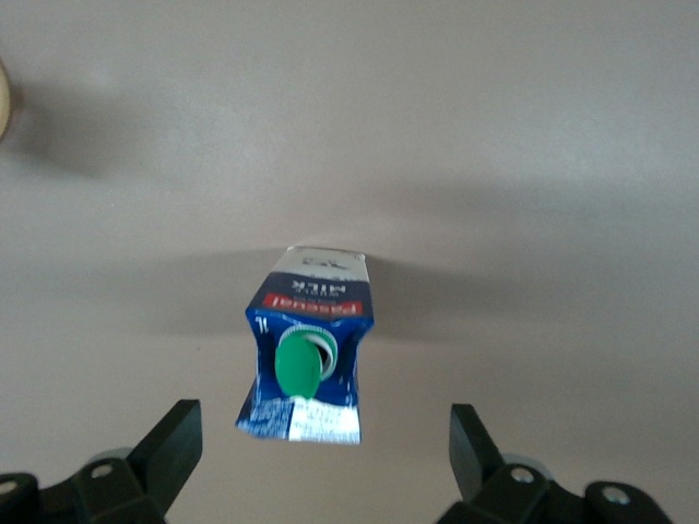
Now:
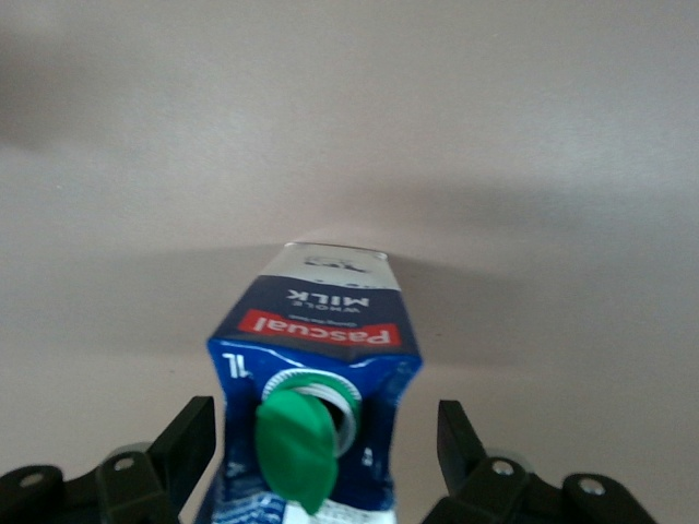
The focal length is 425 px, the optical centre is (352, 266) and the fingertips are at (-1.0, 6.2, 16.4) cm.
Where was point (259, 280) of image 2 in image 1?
[271, 274]
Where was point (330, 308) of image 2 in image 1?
[320, 293]
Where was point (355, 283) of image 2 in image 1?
[338, 277]
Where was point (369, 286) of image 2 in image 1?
[348, 279]
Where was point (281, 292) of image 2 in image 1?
[287, 282]
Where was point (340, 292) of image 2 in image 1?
[327, 282]
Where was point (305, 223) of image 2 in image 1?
[303, 230]
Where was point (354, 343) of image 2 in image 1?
[334, 312]
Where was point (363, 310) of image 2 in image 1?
[341, 294]
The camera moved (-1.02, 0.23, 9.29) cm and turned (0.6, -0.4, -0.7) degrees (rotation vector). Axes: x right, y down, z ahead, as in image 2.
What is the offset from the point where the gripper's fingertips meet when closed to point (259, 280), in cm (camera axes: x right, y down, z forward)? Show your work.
In image 1: (271, 274)
Lens distortion: small, but the shift is too small to rely on once the turn is undone
Depth by eye ≈ 21.1 cm
Right of the camera = (x − centre x) × depth ÷ focal length = (259 − 352) × 21.1 ÷ 425 = -4.6 cm
Down from the camera = (y − centre y) × depth ÷ focal length = (280 − 266) × 21.1 ÷ 425 = 0.7 cm
From the fingertips = (right, down, depth) − fingertips = (-4.6, 0.7, 21.1) − (-1.0, 6.2, 16.4) = (-3.6, -5.5, 4.7) cm
Would closing now pinch that exact spot? no
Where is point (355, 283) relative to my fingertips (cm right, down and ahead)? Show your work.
In image 1: (338, 277)
Lens distortion: small
Corrected for the turn = (338, 277) rotated by (-0.6, 0.4, 0.7) degrees = (341, 281)
Disparity in x = 341 − 355 = -14 px
Pixels from centre = 341 − 352 = -11 px
Depth = (focal length × move right − pixels from centre × move ahead) ÷ disparity = (425 × (-1.02) − (-11) × 9.29) ÷ (-14) = (-433.5 − (-102.19)) ÷ (-14) = -331.31 ÷ (-14) = 23.7 cm
Right of the camera = (x − centre x) × depth ÷ focal length = (355 − 352) × 23.7 ÷ 425 = 0.2 cm
Down from the camera = (y − centre y) × depth ÷ focal length = (283 − 266) × 23.7 ÷ 425 = 0.9 cm
From the fingertips = (right, down, depth) − fingertips = (0.2, 0.9, 23.7) − (-1.0, 6.2, 16.4) = (1.2, -5.3, 7.3) cm
Would closing now pinch that exact spot? no
